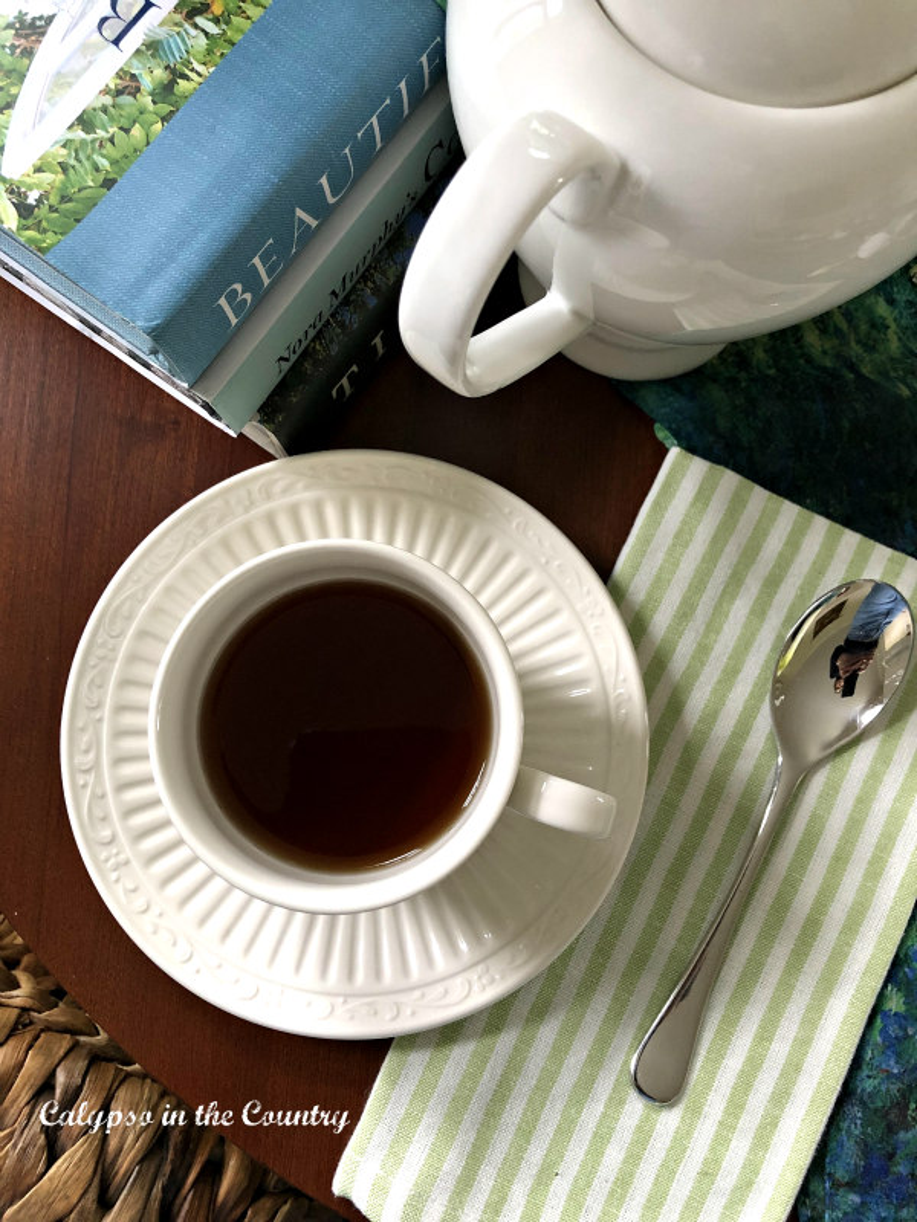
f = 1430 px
The Euclidean distance from the dark tea in cup at (346, 726) to the white teacup at (411, 865) measures 2.5in.
Between the fluted white saucer at (479, 895) and the embossed saucer rim at (245, 510), the distance is 4.9in.
The image puts the fluted white saucer at a depth of 15.2in.
The camera is separated from the spoon handle at (702, 969) by 15.7in.
